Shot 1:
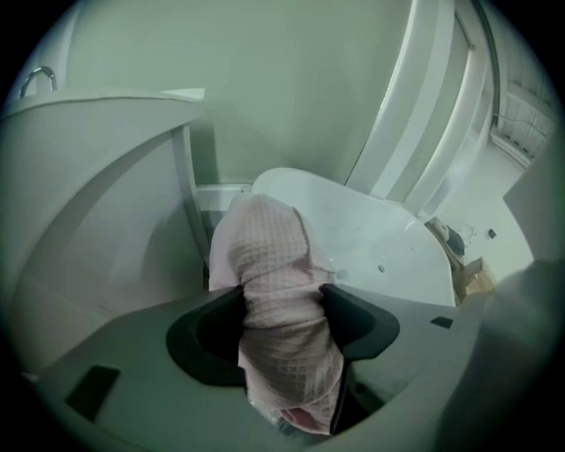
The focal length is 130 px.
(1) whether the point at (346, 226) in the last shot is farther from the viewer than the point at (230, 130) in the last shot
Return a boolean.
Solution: true
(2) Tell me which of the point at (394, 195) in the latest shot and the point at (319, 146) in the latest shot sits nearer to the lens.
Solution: The point at (319, 146) in the latest shot, I think.
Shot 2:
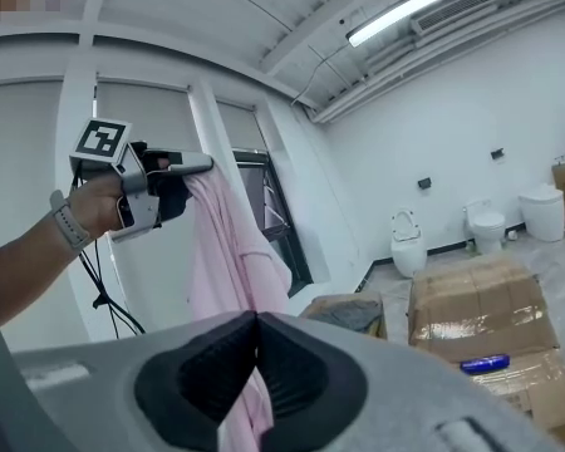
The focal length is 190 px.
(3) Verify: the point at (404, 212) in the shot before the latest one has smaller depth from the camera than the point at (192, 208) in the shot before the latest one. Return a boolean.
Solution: false
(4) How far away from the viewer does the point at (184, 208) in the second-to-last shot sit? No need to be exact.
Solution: Somewhere near 36 cm.
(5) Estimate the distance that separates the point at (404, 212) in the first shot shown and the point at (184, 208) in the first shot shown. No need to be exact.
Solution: Around 132 cm.
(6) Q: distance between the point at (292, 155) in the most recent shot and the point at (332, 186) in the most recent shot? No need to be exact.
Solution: Straight line: 87 cm.
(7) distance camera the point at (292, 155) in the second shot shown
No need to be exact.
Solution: The depth is 204 cm.
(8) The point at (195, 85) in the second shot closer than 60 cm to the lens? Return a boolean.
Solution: false
